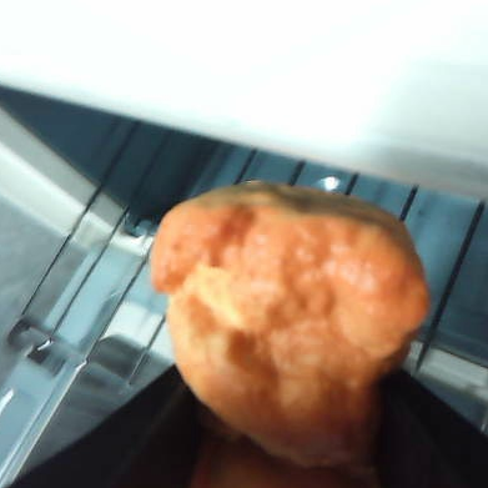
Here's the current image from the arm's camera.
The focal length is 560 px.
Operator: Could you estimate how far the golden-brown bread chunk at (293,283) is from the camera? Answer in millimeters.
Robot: 89
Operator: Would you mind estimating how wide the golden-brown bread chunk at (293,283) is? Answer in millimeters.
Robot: 46
